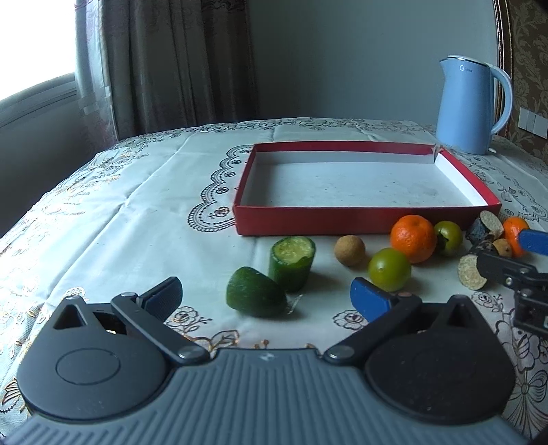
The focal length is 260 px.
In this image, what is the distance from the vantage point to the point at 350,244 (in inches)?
7.94

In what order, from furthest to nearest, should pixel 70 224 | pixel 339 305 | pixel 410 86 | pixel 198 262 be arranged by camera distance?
pixel 410 86 > pixel 70 224 > pixel 198 262 > pixel 339 305

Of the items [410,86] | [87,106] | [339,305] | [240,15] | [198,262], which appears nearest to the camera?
[339,305]

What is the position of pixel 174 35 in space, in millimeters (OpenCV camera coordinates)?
(-354, -695, 745)

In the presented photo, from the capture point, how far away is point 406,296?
3.61 inches

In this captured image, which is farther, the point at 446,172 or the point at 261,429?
the point at 446,172

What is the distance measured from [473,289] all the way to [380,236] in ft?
0.353

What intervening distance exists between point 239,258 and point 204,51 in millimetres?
1016

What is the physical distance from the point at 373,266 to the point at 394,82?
3.848ft

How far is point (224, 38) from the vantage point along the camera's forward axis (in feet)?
3.360

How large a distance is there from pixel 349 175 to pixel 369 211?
0.142 meters

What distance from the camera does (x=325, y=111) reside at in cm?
120.9

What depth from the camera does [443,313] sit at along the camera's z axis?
70mm

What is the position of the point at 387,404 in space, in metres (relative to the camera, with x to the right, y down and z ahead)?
(0.026, 0.041, 0.039)

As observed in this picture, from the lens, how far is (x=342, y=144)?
37.7 cm

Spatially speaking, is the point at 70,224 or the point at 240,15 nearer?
the point at 70,224

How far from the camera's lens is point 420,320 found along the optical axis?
0.270ft

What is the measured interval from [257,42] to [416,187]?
124.9cm

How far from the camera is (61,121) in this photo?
620 mm

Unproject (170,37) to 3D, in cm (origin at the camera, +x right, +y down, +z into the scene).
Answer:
(-36.1, -67.4, 73.1)

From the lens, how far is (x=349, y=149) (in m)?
0.378

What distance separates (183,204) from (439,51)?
4.090ft

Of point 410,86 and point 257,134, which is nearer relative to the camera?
point 257,134
